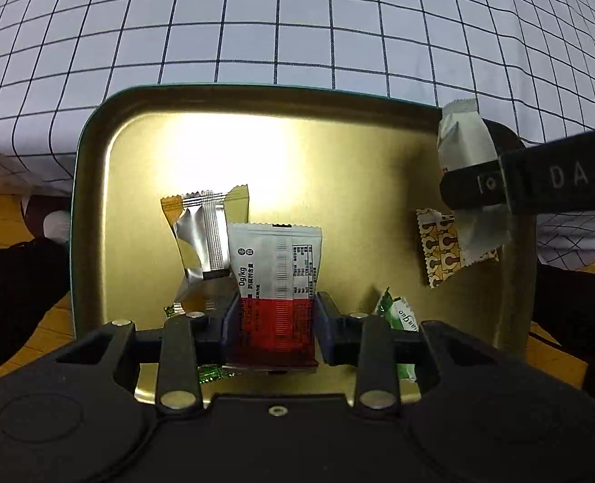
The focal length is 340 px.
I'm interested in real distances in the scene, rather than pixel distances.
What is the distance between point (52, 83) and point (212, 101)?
0.146m

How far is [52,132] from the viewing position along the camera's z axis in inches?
7.47

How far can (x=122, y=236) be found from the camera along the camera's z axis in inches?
7.70

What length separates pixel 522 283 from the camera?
219 millimetres

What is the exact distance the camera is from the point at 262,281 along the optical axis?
15.6 cm

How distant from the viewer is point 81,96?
0.197 meters

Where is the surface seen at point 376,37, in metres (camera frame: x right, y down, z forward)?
(0.063, -0.156, 0.223)

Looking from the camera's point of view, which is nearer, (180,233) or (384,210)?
(180,233)

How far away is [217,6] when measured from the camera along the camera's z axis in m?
0.209

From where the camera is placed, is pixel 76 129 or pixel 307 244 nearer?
pixel 307 244

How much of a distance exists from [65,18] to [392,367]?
1.097 ft

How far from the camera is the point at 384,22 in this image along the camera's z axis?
22.3cm

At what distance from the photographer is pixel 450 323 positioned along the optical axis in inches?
9.16

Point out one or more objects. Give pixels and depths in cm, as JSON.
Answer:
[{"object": "red-and-white packet", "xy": [276, 279], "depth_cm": 15.7}, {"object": "silver-orange packet", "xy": [204, 243], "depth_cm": 18.9}, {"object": "checked tablecloth", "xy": [322, 16], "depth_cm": 21.8}]

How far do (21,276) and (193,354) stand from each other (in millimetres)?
290

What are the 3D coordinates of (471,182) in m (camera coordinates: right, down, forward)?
(0.076, -0.025, 0.132)

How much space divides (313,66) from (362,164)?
8.0 centimetres
